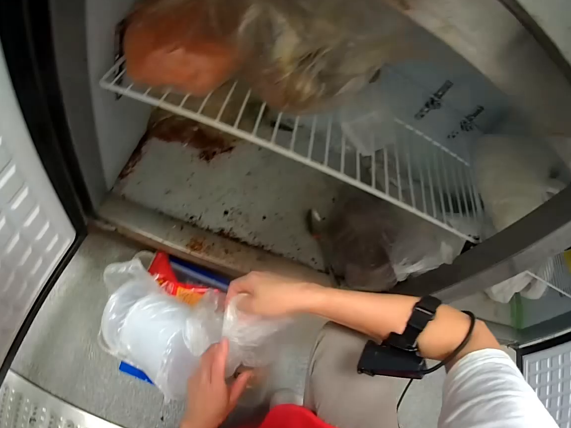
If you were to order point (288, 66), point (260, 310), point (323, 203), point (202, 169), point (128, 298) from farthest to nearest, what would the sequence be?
point (323, 203)
point (202, 169)
point (128, 298)
point (260, 310)
point (288, 66)

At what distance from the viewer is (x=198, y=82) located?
13.16 inches

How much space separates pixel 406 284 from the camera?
596mm

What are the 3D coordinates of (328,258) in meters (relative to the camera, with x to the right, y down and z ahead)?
(0.095, 0.098, 0.657)

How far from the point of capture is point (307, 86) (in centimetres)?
36.2

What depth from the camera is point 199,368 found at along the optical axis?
38.7 centimetres

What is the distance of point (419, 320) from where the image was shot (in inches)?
11.72

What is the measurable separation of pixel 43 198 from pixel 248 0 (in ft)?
1.216

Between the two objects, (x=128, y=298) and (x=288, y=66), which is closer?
(x=288, y=66)

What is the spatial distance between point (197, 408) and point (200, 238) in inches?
12.32

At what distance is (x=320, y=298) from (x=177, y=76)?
12.35 inches

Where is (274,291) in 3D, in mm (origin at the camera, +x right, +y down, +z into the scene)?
(-13, 95, 368)

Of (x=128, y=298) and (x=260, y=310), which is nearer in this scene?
(x=260, y=310)

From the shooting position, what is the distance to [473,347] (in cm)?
25.0

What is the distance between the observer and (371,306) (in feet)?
1.088

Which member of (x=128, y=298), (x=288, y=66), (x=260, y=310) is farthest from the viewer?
(x=128, y=298)

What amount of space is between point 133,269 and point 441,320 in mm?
524

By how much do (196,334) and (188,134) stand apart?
0.441 m

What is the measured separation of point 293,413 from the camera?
42.7 cm

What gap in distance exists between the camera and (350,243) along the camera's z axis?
62.5 centimetres

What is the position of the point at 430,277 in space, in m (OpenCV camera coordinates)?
(0.289, 0.125, 0.550)

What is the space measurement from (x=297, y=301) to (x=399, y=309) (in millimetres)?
123
